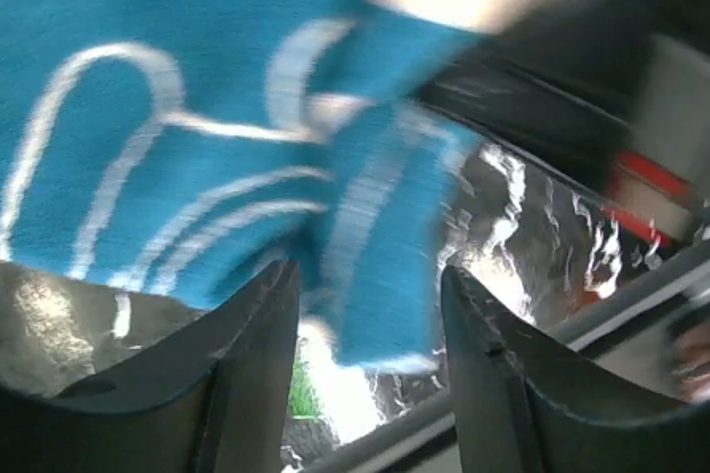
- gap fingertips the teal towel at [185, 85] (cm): 11.8
